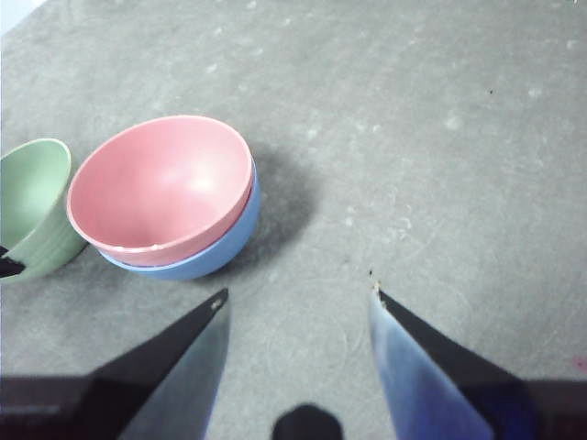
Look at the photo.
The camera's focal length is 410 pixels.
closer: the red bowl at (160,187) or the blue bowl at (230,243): The blue bowl.
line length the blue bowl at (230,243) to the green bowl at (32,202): 28.6cm.
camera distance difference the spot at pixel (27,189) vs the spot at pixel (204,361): 35.6cm.
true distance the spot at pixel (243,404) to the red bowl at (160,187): 21.5cm.
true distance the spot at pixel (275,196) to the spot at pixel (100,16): 50.7cm.
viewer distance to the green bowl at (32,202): 46.3cm.
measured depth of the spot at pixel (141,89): 55.3cm.
